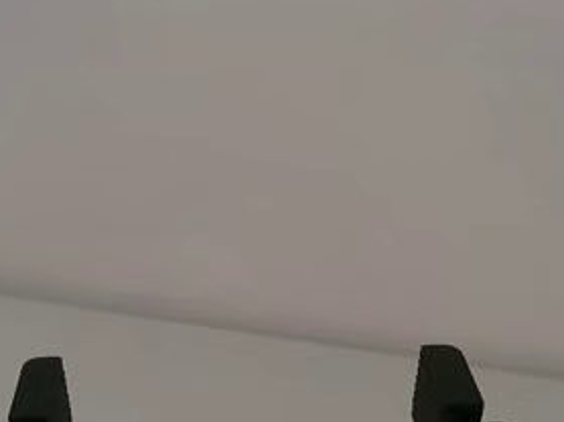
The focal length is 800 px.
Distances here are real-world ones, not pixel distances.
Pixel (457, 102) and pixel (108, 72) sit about 199 millimeters from each other.
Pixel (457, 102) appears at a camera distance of 446 millimeters.
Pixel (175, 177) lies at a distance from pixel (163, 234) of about 42 millimeters.
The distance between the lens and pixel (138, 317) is 532 millimeters.
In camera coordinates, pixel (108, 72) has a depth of 472 millimeters.
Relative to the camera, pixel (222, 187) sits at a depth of 491 millimeters.
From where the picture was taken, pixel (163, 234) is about 512 millimeters away.
